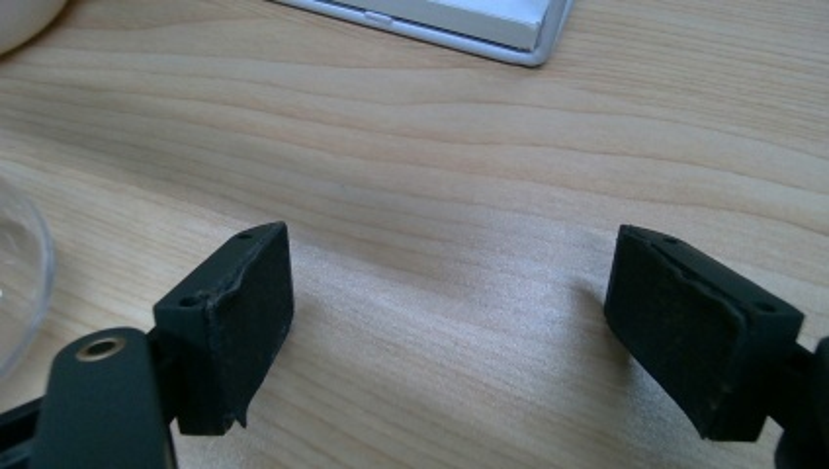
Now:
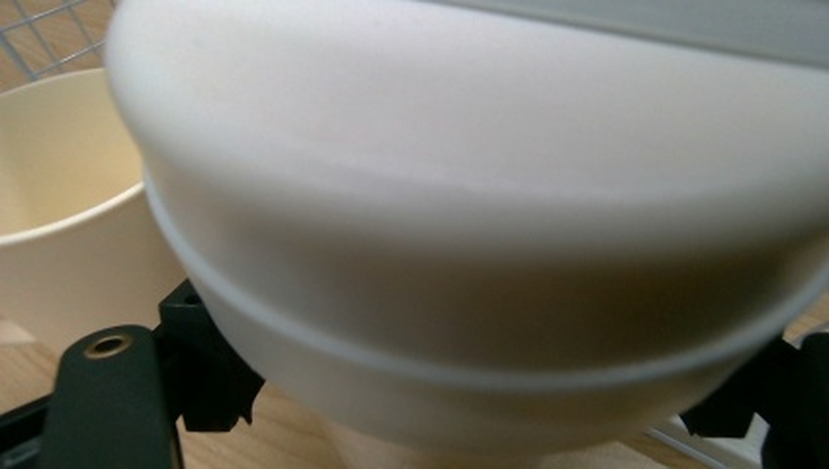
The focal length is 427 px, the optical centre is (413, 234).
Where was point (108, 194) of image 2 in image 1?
out of view
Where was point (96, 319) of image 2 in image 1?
out of view
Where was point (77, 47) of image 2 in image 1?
out of view
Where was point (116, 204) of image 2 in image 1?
out of view
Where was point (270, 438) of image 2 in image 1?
[59, 102]
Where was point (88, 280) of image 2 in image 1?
out of view
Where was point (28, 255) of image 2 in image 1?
out of view
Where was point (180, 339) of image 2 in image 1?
on the gripper
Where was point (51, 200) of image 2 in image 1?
out of view
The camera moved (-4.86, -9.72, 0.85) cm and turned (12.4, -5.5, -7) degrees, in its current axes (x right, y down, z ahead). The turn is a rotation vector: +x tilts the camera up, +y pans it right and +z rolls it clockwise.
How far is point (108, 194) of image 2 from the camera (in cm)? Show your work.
Match in image 1: out of view, so can't triangulate
Estimated depth ≈ 16.3 cm
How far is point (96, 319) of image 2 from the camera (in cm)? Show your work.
Match in image 1: out of view, so can't triangulate
Estimated depth ≈ 12.0 cm
